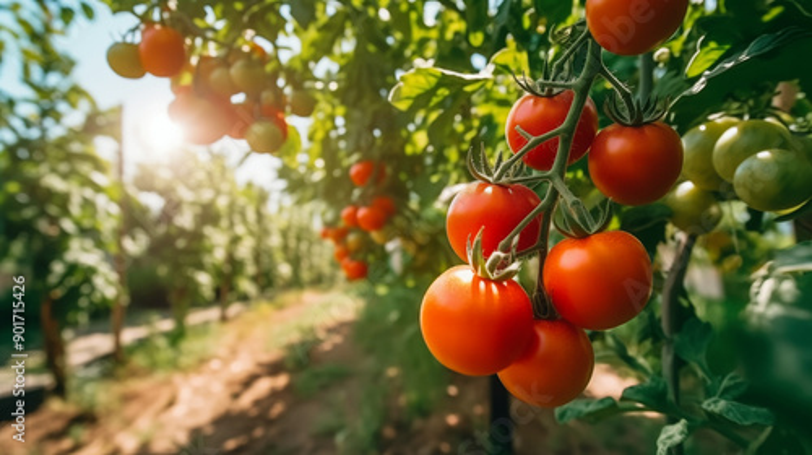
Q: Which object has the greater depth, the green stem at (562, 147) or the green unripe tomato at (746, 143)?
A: green unripe tomato
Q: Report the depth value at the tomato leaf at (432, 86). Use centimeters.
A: 41.8
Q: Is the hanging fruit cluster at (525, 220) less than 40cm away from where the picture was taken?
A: Yes
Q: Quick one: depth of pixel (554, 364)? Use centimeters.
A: 29.4
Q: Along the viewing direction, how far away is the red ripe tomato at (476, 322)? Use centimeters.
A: 27.8
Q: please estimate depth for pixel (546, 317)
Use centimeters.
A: 31.2
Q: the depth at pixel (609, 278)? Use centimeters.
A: 27.6
